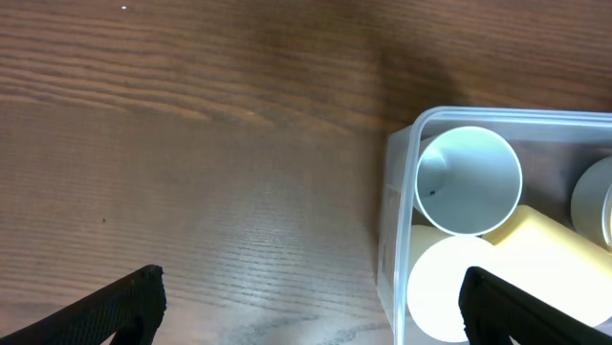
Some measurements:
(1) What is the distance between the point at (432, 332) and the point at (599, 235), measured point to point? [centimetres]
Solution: around 17.5 cm
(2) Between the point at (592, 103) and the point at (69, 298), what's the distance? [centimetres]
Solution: around 54.9 cm
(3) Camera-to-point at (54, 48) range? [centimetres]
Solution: around 27.9 cm
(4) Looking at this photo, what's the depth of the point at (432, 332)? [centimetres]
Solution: around 21.9 cm
